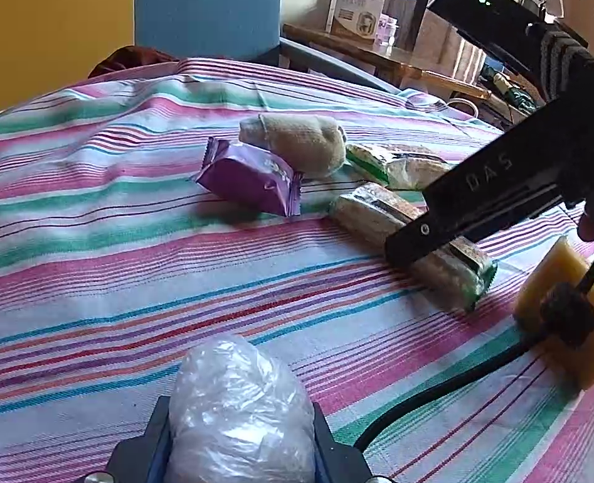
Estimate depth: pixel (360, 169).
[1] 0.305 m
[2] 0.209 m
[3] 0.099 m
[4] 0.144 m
1
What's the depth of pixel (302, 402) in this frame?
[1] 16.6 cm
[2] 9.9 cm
2
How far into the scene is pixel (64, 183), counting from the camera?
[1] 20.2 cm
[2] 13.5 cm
1
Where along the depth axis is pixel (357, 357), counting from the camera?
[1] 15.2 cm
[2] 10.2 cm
1
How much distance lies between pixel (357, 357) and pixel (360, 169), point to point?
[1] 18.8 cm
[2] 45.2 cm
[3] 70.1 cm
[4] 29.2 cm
1
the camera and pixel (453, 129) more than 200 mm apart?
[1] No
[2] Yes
2
